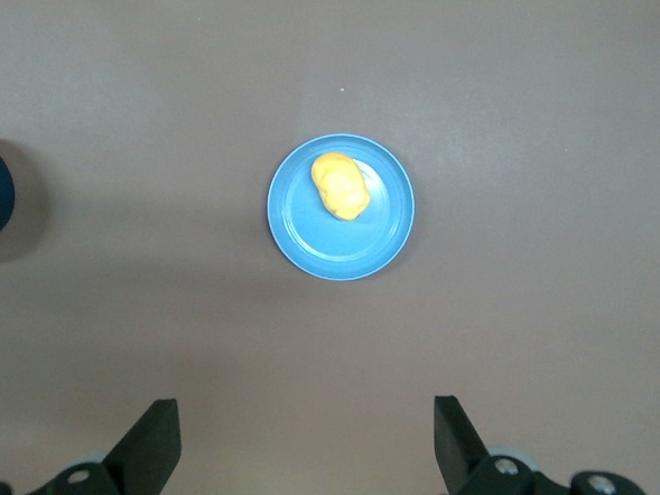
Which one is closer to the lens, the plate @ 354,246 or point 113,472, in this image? point 113,472
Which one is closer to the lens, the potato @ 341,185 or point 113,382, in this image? potato @ 341,185
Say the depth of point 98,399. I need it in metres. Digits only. 0.669
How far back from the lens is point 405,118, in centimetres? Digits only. 58.2
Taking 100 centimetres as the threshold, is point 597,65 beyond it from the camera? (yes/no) No.
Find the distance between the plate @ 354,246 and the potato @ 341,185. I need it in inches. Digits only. 3.9
